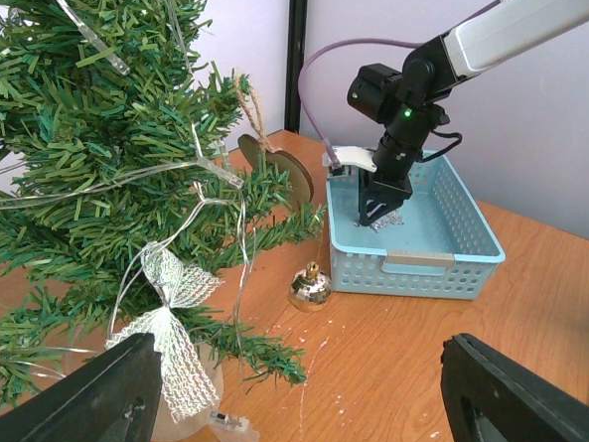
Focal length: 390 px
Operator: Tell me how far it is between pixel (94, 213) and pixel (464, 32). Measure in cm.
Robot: Just about 38 centimeters.
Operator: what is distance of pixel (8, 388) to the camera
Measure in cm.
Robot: Roughly 18 centimeters from the viewpoint.
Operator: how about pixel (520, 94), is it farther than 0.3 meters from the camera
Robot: yes
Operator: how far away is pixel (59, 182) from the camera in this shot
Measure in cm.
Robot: About 18 centimeters from the camera.
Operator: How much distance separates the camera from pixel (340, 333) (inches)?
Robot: Maybe 18 inches.
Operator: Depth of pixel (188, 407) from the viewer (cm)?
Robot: Approximately 21 centimeters.
